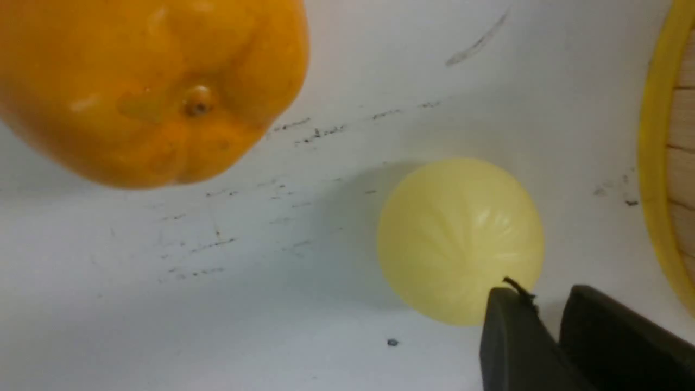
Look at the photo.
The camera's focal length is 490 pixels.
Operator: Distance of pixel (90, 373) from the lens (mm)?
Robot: Maybe 201 mm.
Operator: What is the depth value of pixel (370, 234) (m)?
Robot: 0.184 m from the camera.
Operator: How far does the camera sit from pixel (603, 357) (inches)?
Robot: Roughly 3.7 in from the viewpoint.
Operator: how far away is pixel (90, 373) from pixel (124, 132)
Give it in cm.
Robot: That's roughly 13.5 cm.
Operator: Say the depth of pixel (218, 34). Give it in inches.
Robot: About 4.4 in.
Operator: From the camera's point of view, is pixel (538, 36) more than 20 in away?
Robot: No
